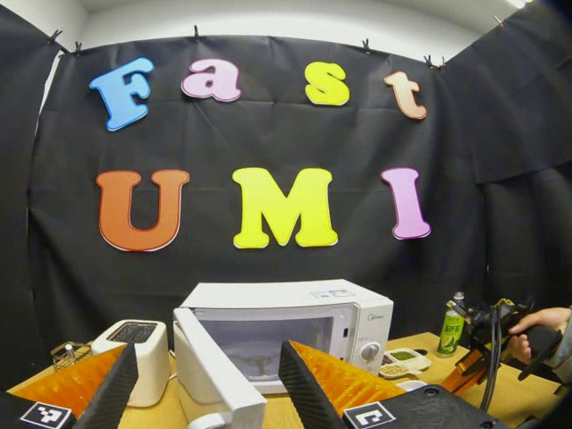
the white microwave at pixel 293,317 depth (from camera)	462 mm.
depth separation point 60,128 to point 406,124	337 mm.
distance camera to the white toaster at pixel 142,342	401 mm.
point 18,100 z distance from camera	528 mm.
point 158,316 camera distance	719 mm.
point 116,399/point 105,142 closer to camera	Point 116,399.
